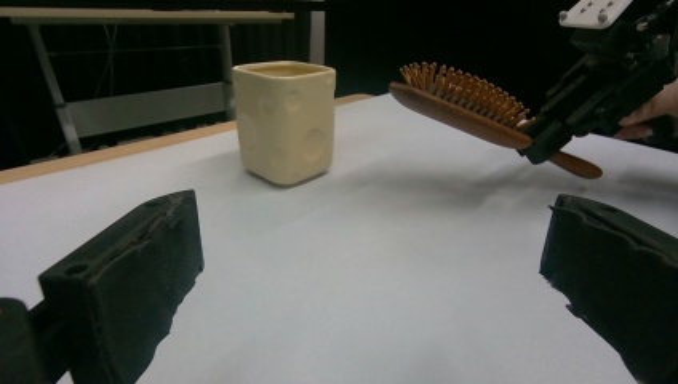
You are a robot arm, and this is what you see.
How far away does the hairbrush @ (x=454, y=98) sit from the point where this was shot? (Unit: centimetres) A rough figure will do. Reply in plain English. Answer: The hairbrush @ (x=454, y=98) appears at a camera distance of 30 centimetres.
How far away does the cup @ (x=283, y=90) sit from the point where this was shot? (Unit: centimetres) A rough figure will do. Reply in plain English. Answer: The cup @ (x=283, y=90) appears at a camera distance of 30 centimetres.
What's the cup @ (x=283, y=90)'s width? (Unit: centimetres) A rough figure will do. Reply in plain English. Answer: In reality, the cup @ (x=283, y=90) is 10 centimetres wide.
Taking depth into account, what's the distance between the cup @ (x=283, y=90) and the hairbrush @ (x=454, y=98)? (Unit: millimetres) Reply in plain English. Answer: Straight-line distance, the cup @ (x=283, y=90) to the hairbrush @ (x=454, y=98): 149 millimetres.
